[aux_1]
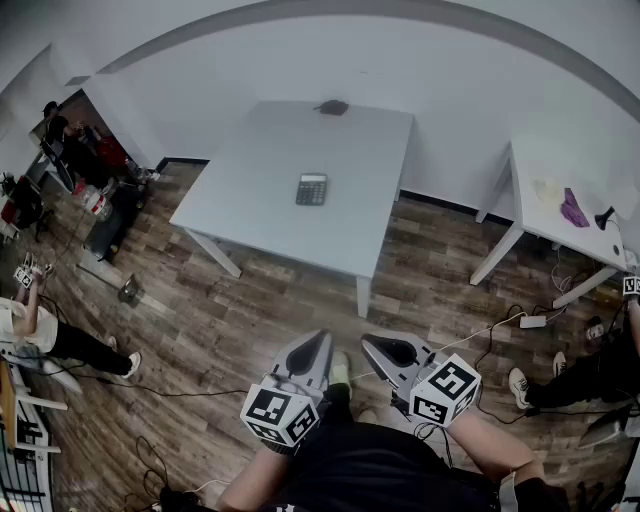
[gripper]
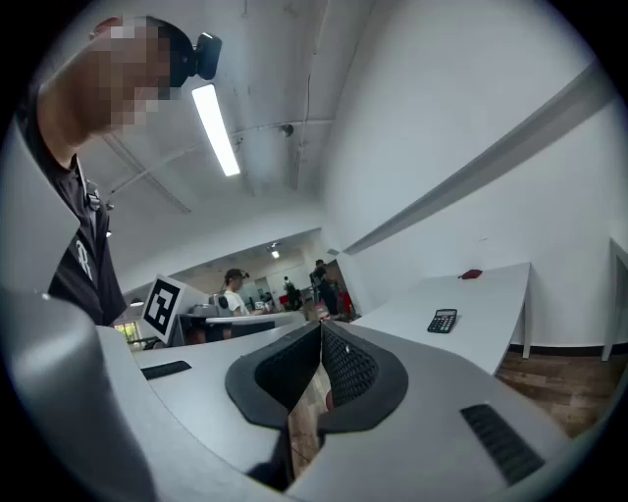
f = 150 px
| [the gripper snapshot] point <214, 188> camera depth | 1.97 m |
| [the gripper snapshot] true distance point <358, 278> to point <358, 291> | 0.20 m |
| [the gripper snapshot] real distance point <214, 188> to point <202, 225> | 0.63 m |
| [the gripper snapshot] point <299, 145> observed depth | 1.62 m |
